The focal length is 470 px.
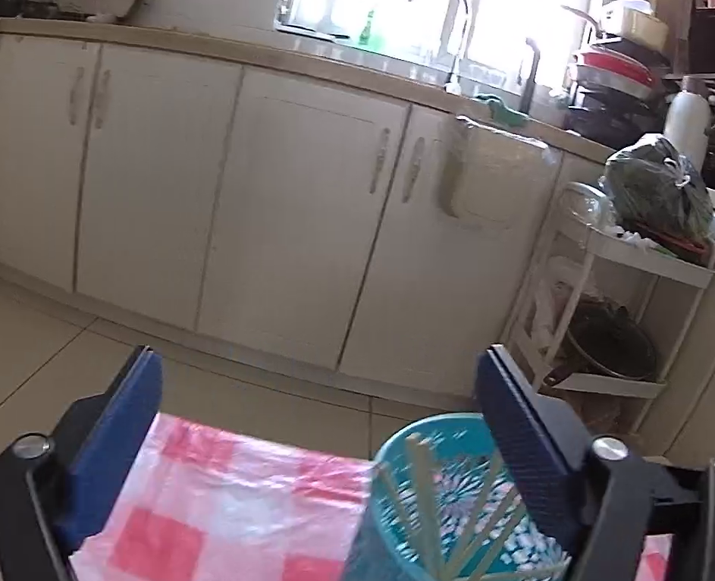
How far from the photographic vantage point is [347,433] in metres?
1.073

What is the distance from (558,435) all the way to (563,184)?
1030 millimetres

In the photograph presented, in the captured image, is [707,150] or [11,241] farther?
[11,241]

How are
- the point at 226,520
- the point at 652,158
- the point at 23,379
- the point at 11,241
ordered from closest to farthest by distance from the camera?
the point at 226,520
the point at 652,158
the point at 23,379
the point at 11,241

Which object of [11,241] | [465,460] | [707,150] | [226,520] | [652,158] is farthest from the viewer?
[11,241]

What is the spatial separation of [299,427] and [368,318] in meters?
0.303

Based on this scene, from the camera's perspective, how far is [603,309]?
994 millimetres

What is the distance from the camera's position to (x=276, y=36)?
52.65 inches

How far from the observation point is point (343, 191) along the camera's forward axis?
99.1 centimetres

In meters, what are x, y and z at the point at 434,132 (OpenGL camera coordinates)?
(0.168, 0.329, -0.939)

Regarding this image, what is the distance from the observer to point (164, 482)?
0.308 m

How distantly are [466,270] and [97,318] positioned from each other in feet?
3.195

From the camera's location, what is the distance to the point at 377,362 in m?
1.158

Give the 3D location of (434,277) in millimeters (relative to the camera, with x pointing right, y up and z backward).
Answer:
(175, 27, -1060)

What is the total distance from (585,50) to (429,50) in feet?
1.752

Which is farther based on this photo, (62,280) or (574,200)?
(62,280)

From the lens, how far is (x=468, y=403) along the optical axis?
3.963 feet

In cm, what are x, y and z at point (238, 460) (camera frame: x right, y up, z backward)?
(-9.4, -14.1, -35.7)

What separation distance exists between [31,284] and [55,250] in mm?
161

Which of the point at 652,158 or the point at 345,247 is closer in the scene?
the point at 652,158

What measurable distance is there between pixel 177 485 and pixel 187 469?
20 mm

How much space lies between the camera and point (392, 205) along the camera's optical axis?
100.0 cm

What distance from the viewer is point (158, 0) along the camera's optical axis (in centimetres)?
125.2
